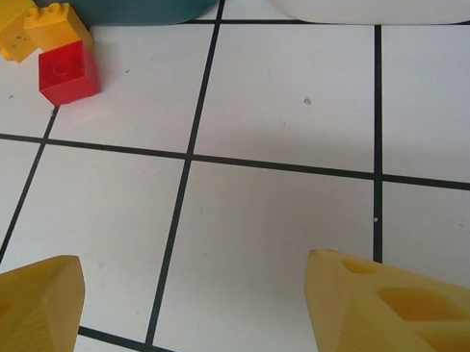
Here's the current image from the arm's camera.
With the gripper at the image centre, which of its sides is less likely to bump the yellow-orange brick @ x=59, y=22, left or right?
right
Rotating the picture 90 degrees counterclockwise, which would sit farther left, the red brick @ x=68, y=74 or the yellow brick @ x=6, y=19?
the yellow brick
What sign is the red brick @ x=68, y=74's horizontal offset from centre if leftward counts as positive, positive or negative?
positive
